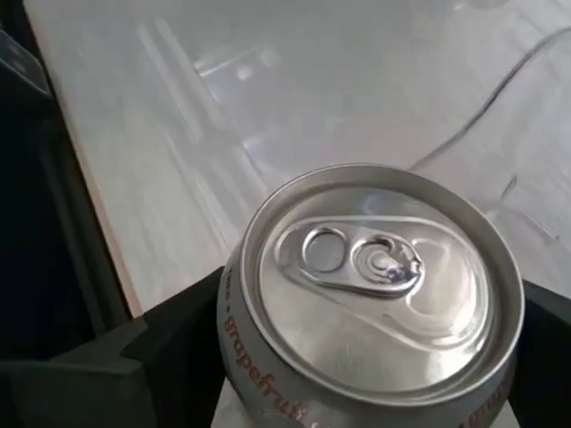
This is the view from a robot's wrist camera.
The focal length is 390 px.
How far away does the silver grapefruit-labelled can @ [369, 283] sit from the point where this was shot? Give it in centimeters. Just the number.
7.3

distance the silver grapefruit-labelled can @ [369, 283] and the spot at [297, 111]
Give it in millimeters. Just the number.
213

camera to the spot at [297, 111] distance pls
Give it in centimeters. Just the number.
26.8

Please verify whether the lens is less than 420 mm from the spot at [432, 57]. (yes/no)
Yes.

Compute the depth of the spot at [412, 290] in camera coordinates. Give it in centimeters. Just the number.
7.3

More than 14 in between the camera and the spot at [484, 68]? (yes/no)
No.

